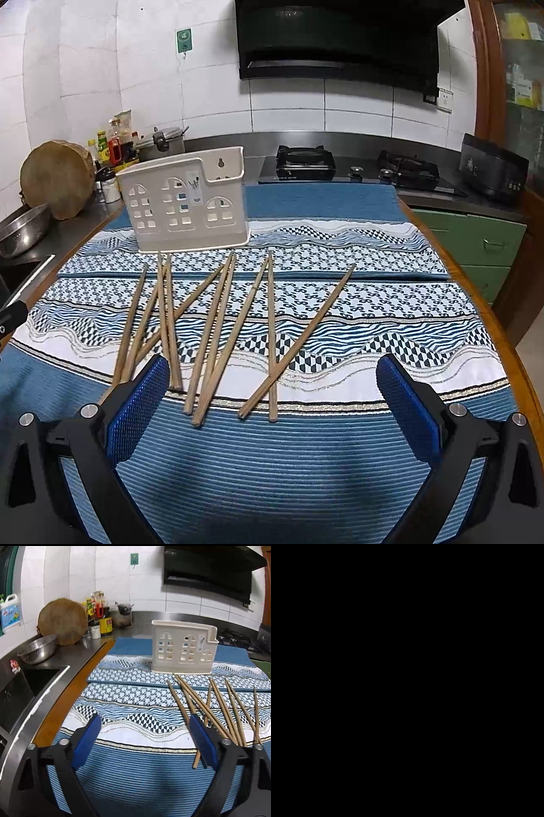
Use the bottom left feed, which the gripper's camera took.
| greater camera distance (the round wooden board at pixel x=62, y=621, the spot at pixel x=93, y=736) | round wooden board at pixel x=62, y=621 |
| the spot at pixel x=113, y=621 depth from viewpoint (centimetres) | 91 |
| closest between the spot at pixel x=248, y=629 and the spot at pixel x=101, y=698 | spot at pixel x=101, y=698 |
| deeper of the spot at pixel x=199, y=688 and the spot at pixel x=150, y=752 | spot at pixel x=199, y=688 |
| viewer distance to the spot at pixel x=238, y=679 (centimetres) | 32 |
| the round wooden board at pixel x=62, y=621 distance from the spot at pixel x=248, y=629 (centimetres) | 166 |
